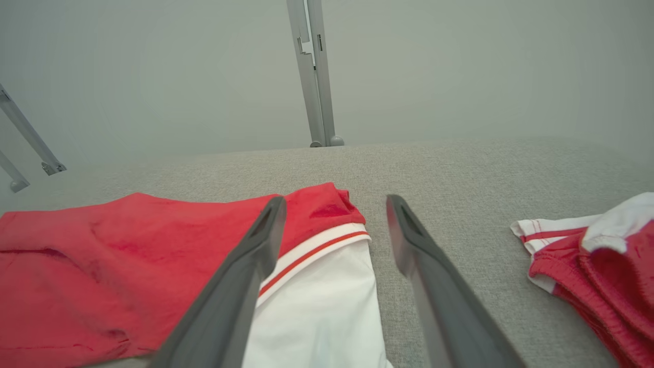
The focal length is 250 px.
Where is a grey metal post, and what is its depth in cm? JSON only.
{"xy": [314, 72], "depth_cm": 63.1}
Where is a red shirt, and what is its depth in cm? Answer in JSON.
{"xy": [102, 245], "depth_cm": 19.2}
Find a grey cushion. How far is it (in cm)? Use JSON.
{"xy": [460, 168], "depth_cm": 31.5}
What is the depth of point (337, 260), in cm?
19.0
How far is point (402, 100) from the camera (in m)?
0.645
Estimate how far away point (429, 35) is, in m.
0.554
